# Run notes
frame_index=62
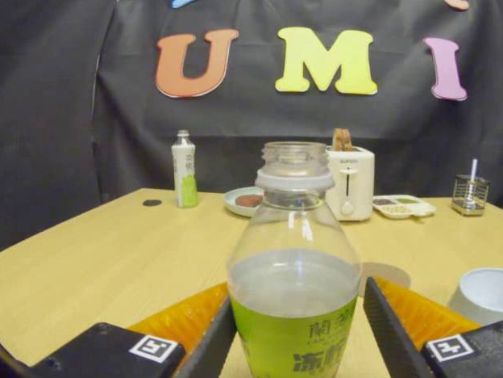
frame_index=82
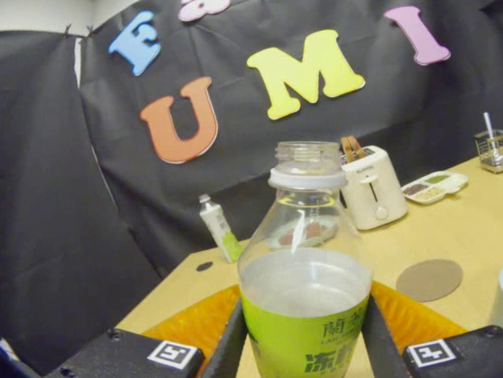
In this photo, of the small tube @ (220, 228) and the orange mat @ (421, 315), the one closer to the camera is the orange mat.
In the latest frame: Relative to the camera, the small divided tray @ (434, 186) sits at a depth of 0.520 m.
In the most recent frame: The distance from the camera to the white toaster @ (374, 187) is 0.461 m.
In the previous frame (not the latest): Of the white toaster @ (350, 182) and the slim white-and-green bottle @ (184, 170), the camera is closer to the white toaster.
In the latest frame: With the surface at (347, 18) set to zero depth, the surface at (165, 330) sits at -0.557 m.
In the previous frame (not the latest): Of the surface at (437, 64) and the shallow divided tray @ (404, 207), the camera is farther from the surface at (437, 64).
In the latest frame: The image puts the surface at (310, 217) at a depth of 0.102 m.
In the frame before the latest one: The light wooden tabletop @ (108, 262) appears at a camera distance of 0.331 m.
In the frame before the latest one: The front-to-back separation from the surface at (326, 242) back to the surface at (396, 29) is 0.530 m.
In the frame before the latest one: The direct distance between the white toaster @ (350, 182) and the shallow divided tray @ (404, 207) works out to 0.181 m.
